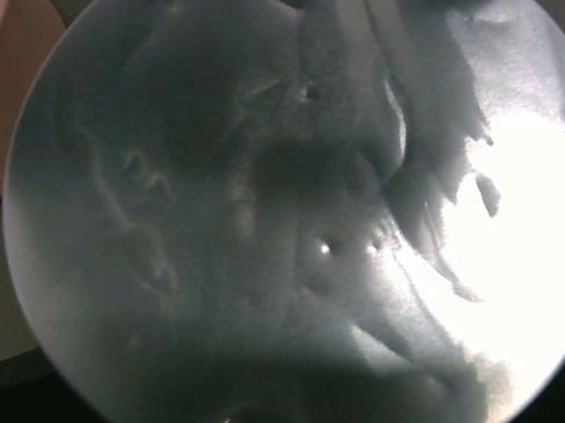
From the viewpoint of this shot, is the spot at pixel x=460, y=160 under 8 cm away? (Y/N)
Answer: Y
Looking at this photo, what's the depth of the spot at pixel x=234, y=256?
Answer: about 6.1 cm
The spot at pixel x=170, y=153 — depth?
Answer: about 6.5 cm
From the camera's point of view, is the spot at pixel x=245, y=208 more than 3 cm away? (Y/N)
Answer: Y
Give me the depth of the spot at pixel x=522, y=4.
Answer: about 6.6 cm
How far into the scene is the spot at pixel x=265, y=238, counting from the camera?
Answer: about 6.1 cm
